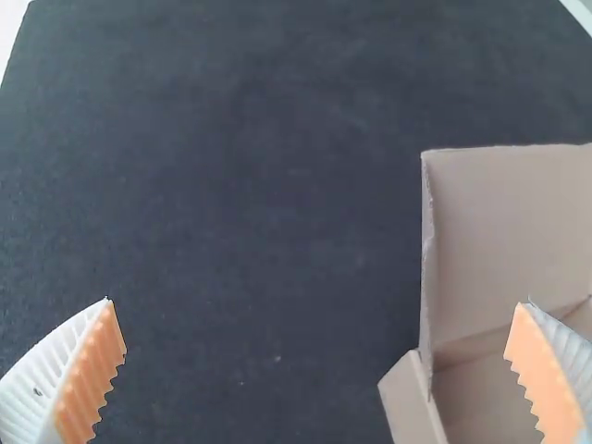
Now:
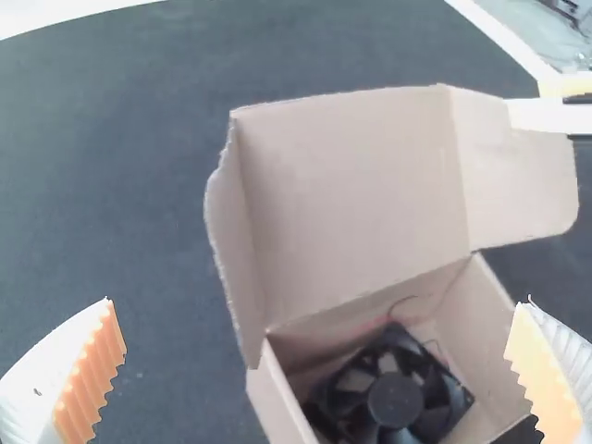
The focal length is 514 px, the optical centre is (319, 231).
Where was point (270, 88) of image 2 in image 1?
[415, 79]
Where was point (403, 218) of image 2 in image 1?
[545, 261]
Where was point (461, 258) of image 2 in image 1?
[579, 298]
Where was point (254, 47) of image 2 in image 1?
[398, 31]
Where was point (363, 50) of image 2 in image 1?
[500, 51]
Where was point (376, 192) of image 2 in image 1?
[529, 238]
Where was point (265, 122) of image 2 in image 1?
[456, 168]
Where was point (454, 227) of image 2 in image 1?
[580, 271]
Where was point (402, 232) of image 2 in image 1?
[542, 273]
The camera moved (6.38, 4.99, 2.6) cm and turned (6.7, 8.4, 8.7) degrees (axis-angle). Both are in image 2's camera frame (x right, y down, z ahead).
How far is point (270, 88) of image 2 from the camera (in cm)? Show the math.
Match in image 1: (415, 79)
Lens distortion: too large to triangulate
Depth by eye ≈ 60.7 cm
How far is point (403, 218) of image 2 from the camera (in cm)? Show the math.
Match in image 1: (545, 261)
Lens distortion: too large to triangulate
Depth by eye ≈ 33.3 cm
